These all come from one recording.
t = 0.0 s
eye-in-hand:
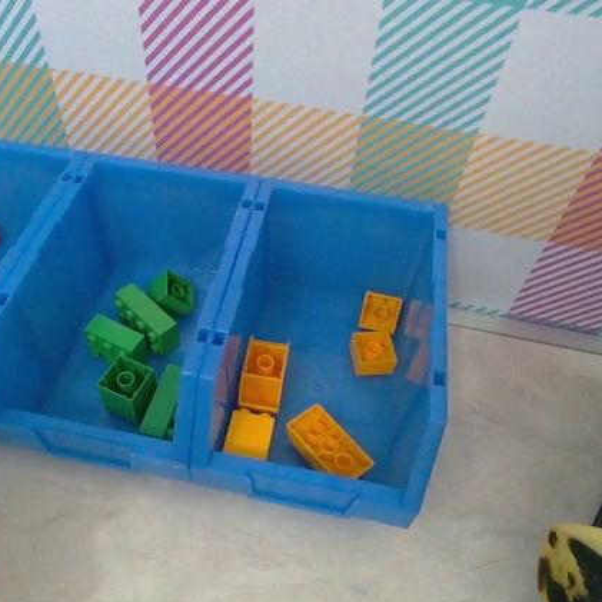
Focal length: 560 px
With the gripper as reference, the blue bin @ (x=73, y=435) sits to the left.
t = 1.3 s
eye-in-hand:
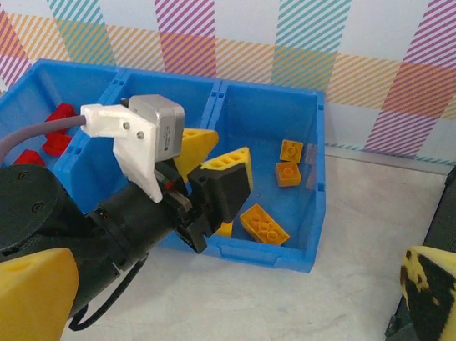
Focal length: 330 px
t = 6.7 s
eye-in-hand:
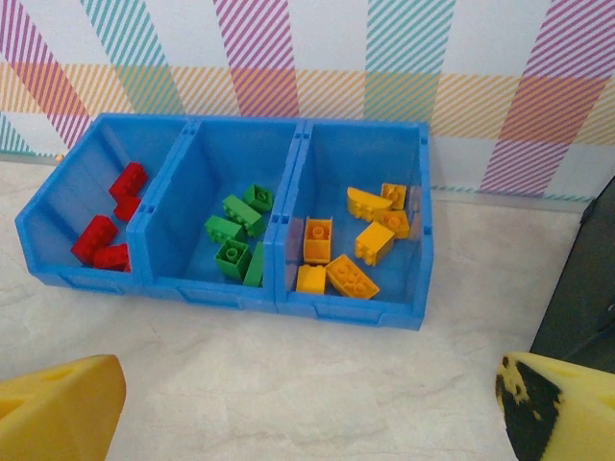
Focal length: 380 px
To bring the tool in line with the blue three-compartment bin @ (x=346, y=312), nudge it right.
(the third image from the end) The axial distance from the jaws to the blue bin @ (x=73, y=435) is 249 millimetres.
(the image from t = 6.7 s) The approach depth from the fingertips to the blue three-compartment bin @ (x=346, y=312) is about 249 millimetres.
